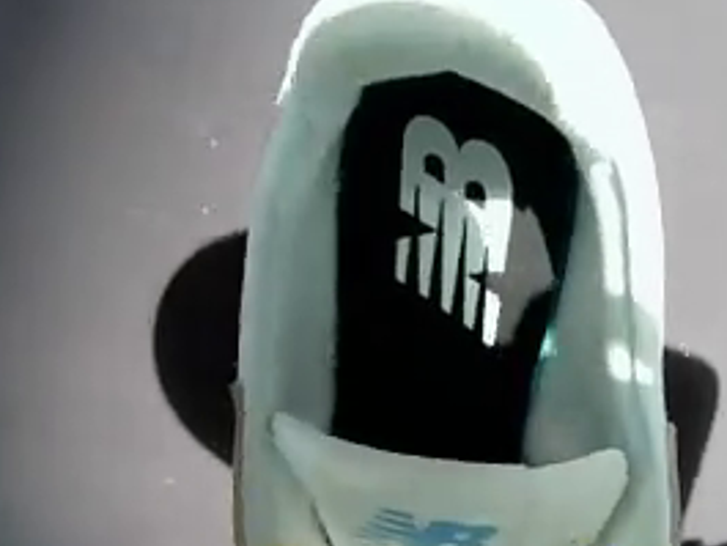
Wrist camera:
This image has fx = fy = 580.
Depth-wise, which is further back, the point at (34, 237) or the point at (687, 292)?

The point at (34, 237)

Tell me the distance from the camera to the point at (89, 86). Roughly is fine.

0.21 m

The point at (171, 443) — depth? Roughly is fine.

0.24 m

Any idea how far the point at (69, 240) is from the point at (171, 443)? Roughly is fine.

0.10 m

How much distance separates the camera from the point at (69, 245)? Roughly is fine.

0.23 m

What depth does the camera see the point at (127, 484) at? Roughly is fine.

0.25 m

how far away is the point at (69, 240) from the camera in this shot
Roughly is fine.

0.23 m

